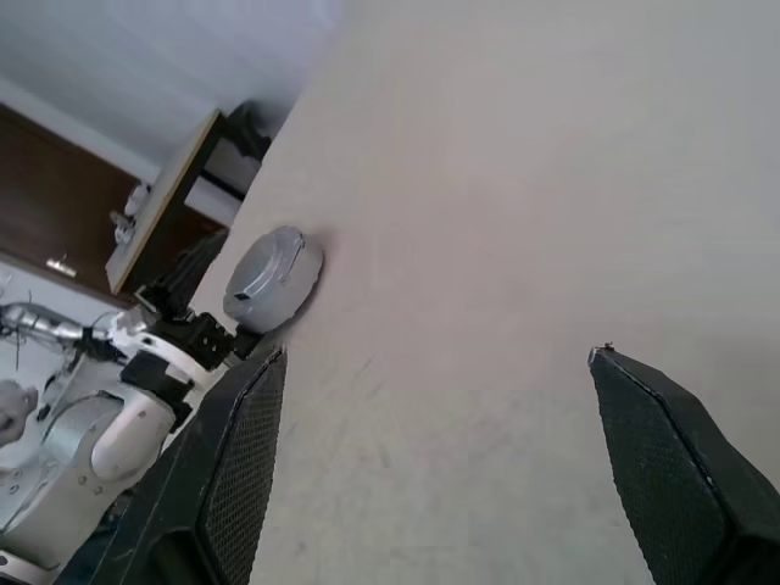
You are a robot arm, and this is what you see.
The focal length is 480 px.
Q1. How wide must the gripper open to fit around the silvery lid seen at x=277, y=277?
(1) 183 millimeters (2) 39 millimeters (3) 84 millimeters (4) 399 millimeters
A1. 3

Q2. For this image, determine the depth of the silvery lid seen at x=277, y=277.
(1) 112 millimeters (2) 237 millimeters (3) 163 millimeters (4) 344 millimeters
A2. 4

